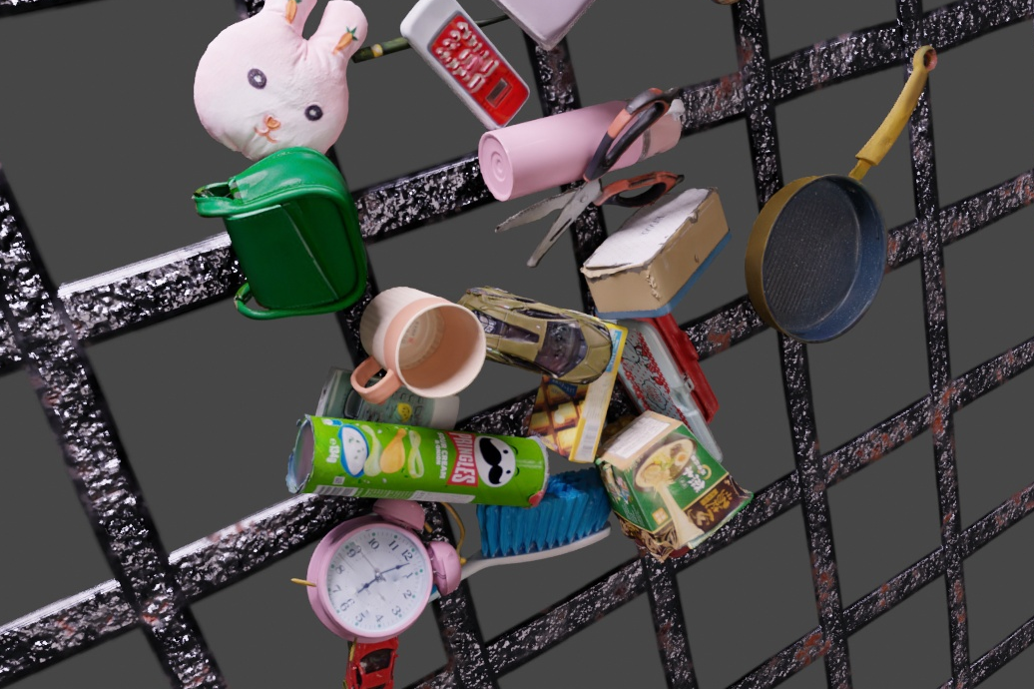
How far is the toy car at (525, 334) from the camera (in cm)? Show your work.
Edges: (457, 302), (612, 346)
Actual size across the line of sight: about 15.3 cm
Size in pixels = sqrt((612 - 457)^2 + (346 - 302)^2) = 161 px
Focal length: about 920 px
Depth = focal length * actual size / size in pixels = 920 * 15.3 / 161 = 87.4 cm
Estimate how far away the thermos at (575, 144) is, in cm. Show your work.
Edges: (479, 167), (683, 114)
Actual size across the line of sight: about 20.0 cm
Size in pixels = sqrt((683 - 479)^2 + (167 - 114)^2) = 211 px
Depth = focal length * actual size / size in pixels = 920 * 20.0 / 211 = 87.2 cm
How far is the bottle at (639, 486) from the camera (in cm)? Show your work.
Edges: (652, 412), (652, 556)
Actual size across the line of sight: about 16.1 cm
Size in pixels = 556 - 412 = 144 px
Depth = focal length * actual size / size in pixels = 920 * 16.1 / 144 = 102.9 cm
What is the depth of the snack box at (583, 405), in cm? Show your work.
Edges: (599, 318), (563, 457)
Actual size across the line of sight: about 14.4 cm
Size in pixels = sqrt((599 - 563)^2 + (457 - 318)^2) = 144 px
Depth = focal length * actual size / size in pixels = 920 * 14.4 / 144 = 92.0 cm
